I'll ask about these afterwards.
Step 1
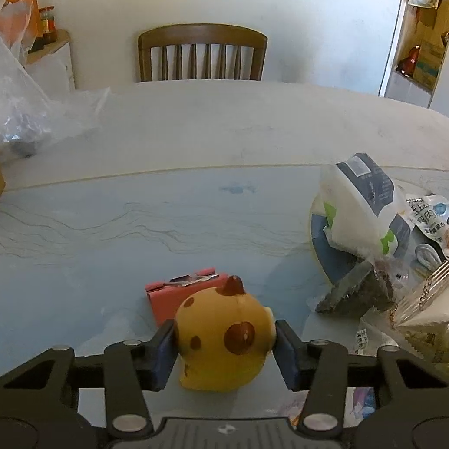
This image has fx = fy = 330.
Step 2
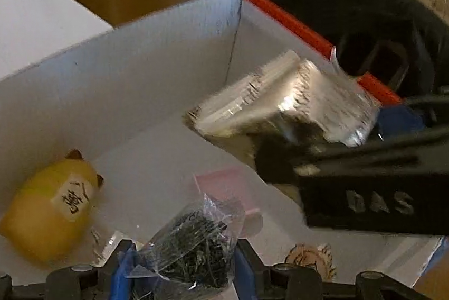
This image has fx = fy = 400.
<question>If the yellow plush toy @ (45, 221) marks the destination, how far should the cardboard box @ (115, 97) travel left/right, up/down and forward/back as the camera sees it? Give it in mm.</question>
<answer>left 34 millimetres, down 79 millimetres, back 51 millimetres</answer>
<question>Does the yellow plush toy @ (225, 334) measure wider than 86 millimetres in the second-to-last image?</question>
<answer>no</answer>
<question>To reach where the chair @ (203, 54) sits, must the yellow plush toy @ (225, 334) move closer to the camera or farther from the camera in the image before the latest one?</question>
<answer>farther</answer>
